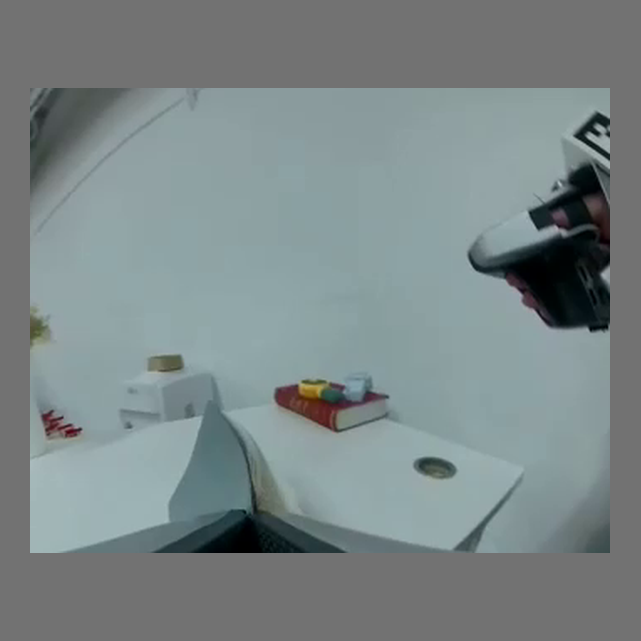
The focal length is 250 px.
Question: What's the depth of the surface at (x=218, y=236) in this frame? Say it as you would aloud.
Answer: ninety-seven centimetres

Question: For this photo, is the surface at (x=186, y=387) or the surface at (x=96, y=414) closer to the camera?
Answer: the surface at (x=186, y=387)

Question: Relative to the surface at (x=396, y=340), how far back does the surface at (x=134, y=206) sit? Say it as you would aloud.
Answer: twenty-six centimetres

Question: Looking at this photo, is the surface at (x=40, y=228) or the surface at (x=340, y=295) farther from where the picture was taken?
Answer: the surface at (x=40, y=228)

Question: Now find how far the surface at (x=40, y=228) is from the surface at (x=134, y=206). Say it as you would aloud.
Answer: one hundred forty-six centimetres

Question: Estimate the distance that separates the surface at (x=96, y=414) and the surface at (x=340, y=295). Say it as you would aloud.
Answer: one hundred seventy-five centimetres

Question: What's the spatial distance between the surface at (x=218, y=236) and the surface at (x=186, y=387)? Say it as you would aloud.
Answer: sixty-one centimetres

